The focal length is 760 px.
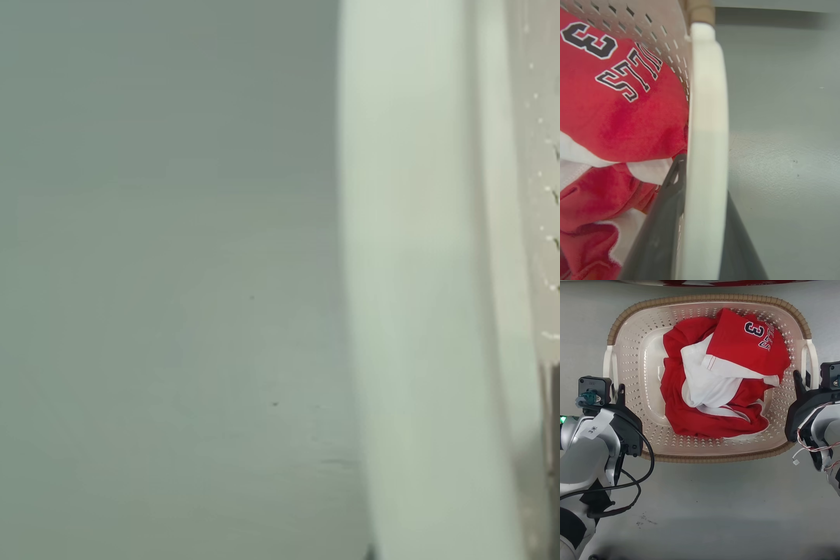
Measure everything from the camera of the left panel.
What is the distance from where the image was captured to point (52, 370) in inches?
9.67

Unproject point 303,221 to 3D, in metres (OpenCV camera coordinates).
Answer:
(0.007, -0.017, 0.231)

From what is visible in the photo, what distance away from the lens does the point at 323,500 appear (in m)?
0.221

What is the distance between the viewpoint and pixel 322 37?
23.2 cm

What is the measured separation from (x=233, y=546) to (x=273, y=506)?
17 millimetres

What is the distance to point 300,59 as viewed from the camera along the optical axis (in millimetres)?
234

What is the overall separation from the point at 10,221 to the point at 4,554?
96 mm

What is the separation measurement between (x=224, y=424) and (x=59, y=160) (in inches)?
3.49

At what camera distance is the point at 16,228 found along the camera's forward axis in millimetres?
250

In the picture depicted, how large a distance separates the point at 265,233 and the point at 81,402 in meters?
0.072

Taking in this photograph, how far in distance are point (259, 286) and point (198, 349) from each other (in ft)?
0.083

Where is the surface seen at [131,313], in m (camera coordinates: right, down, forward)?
(-0.041, 0.010, 0.241)

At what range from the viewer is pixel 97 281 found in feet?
0.801

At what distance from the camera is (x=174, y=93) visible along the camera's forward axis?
24.2cm

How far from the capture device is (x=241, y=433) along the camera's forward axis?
9.06 inches

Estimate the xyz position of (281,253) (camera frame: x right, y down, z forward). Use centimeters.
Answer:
(0.1, -0.8, 23.2)

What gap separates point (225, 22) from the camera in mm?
240
